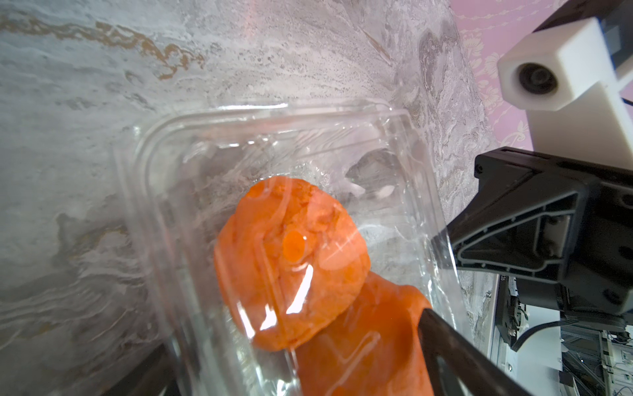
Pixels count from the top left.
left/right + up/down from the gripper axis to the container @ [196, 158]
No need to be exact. Go 6cm left and 5cm up.
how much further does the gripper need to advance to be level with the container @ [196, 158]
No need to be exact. The container @ [196, 158] is 5cm ahead.
